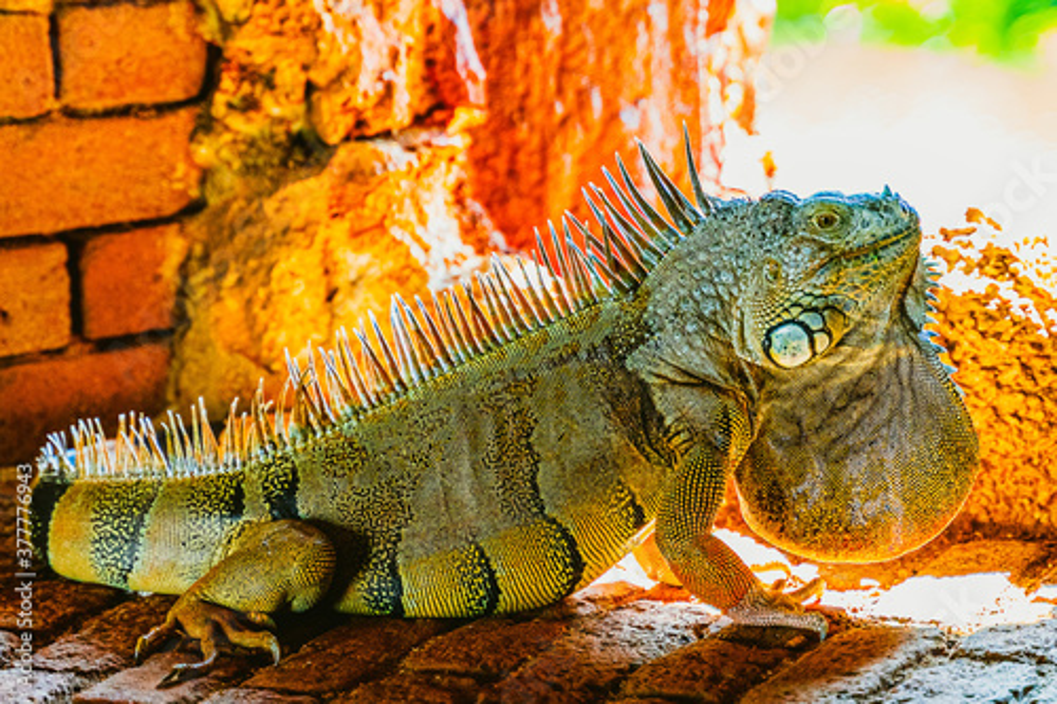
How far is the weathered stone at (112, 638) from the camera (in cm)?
306.9
